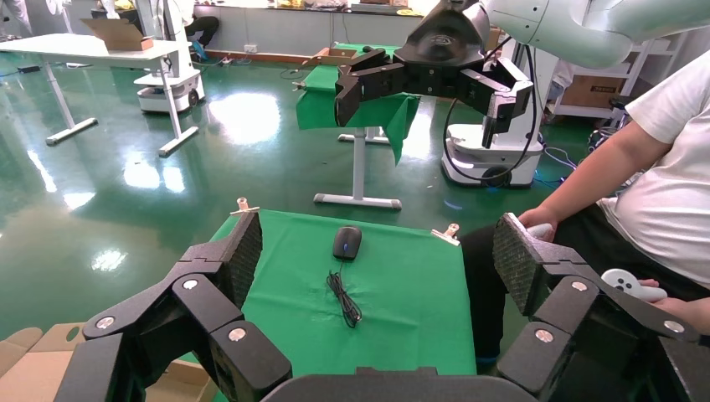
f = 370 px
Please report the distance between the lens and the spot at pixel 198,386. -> 0.567 m.
